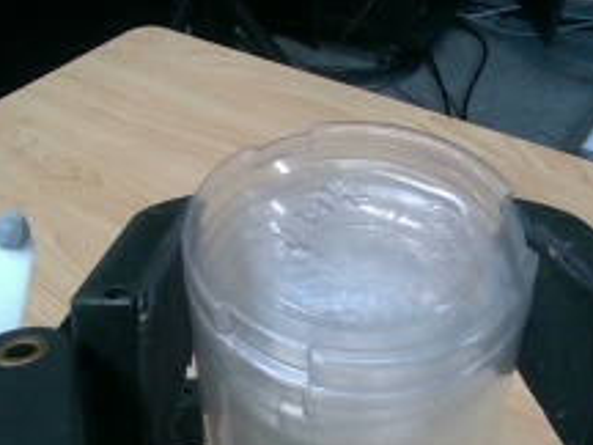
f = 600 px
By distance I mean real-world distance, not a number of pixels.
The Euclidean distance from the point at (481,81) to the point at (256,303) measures 170.4cm.
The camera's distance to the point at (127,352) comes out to 7.3cm.
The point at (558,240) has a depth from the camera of 8.8cm.
